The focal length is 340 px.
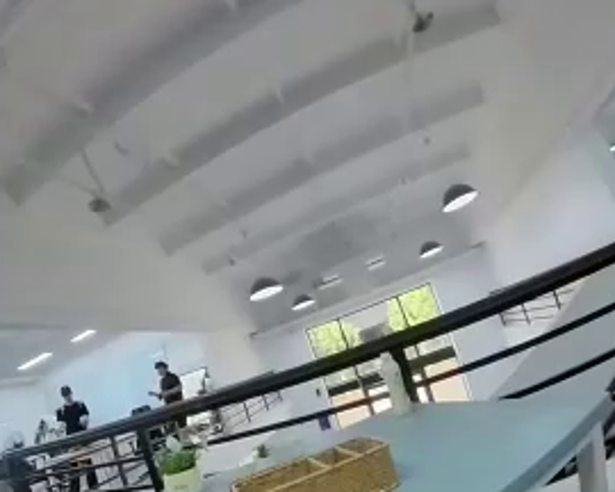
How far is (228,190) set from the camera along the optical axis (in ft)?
16.317

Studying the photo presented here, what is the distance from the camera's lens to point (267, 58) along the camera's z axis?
11.038 ft

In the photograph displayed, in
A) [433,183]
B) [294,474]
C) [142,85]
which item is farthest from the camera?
[433,183]

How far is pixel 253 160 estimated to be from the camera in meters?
4.651

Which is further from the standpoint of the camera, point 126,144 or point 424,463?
point 126,144

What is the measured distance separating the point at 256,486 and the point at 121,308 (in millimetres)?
3984

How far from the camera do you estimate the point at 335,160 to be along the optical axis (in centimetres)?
519.4

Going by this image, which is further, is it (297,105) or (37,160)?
(297,105)

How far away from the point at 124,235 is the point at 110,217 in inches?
23.31

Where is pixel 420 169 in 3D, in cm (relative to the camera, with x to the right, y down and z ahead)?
(194.3, -132.6, 619.2)

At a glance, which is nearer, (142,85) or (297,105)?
(142,85)

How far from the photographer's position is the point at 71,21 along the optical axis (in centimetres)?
196.0

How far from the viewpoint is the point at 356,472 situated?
55.4 centimetres

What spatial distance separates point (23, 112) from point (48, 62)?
516 millimetres

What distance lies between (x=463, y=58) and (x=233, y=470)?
504.1 cm

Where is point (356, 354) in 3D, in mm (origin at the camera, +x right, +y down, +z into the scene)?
(219, 446, 1438)

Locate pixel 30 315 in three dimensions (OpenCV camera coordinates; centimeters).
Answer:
(-257.0, 55.4, 251.1)

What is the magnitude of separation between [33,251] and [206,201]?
8.381 ft

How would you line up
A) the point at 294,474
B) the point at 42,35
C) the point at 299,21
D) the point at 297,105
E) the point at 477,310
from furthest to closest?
the point at 297,105, the point at 299,21, the point at 42,35, the point at 477,310, the point at 294,474

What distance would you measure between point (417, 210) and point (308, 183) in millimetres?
2590

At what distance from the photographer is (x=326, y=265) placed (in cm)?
698.7

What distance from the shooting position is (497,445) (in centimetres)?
62.0

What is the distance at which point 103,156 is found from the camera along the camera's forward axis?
332.9 centimetres
